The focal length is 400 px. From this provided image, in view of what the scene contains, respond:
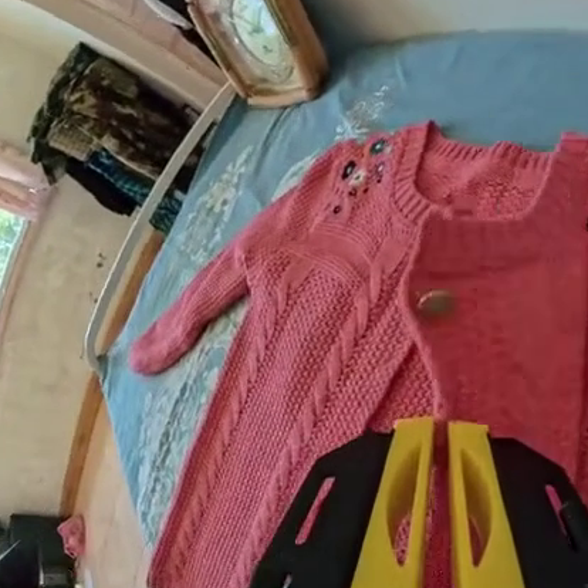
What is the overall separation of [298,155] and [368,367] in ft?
1.466

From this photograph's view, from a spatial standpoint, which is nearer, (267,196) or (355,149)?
(355,149)

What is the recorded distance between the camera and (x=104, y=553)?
233.9 centimetres

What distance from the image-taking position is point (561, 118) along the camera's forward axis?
31.5 centimetres

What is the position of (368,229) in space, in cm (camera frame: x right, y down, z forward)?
(7.4, -6.9, 42.1)

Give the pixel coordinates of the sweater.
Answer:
(546, 368)

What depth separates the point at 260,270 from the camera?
0.512 m

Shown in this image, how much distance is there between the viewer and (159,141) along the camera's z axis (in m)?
2.028

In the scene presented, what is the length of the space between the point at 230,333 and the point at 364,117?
0.359m

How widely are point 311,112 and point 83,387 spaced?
10.255ft

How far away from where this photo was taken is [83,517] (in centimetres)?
296.9

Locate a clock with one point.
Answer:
[256,24]

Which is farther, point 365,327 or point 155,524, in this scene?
point 155,524

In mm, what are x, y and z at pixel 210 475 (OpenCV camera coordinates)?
(-115, 213, 470)

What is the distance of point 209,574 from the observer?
0.410m

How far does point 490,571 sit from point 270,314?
0.426 m

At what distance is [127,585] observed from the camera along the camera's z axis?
190.0 cm

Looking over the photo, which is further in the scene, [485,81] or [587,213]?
[485,81]

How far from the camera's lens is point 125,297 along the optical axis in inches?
119.90
